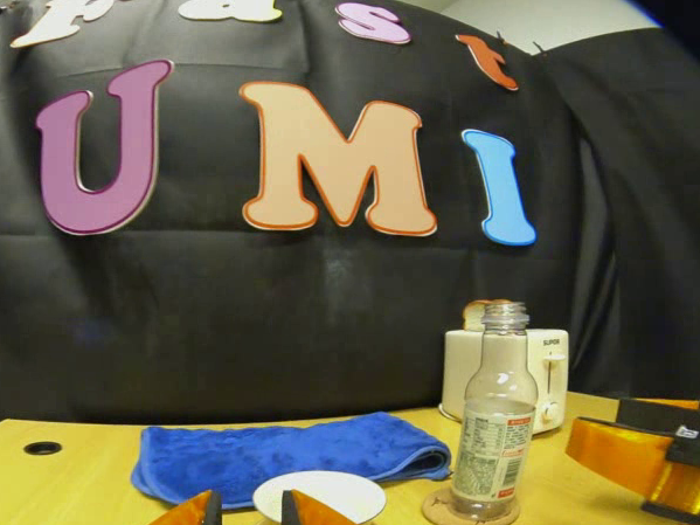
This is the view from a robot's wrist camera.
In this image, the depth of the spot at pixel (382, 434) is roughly 15.4 in.
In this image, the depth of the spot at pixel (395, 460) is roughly 12.6 in.
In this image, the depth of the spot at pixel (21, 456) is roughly 9.9 in.
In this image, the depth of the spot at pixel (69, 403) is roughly 16.2 in.
